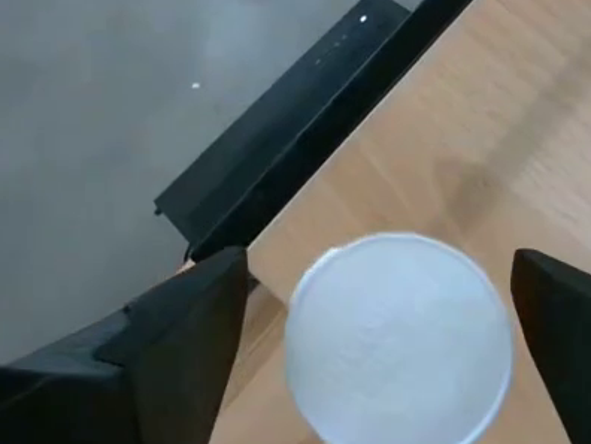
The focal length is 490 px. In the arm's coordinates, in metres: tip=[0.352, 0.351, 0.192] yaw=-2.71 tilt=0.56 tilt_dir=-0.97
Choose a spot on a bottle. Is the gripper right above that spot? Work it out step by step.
Bottle: pixel (399, 343)
Where the gripper would land: (391, 272)
Error right in the image ≈ 0.001 m
Error up in the image ≈ -0.014 m
Image right, in the arm's axes = (cos(yaw), sin(yaw)) = (cos(-2.71), sin(-2.71)) = (-0.908, -0.418)
Image up, in the arm's axes = (-sin(yaw), cos(yaw)) = (0.418, -0.908)
Move = error right × image right + error up × image up = 0.001 × (-0.908, -0.418) + (-0.014) × (0.418, -0.908) = (-0.007, 0.012) m
Goal = tip + move = (0.352, 0.351) + (-0.007, 0.012) = (0.345, 0.363) m
Distance to move = √((-0.007)² + 0.012²) = 0.014 m
Lined up (within 0.02 m)? 0.014 < 0.02, so yes
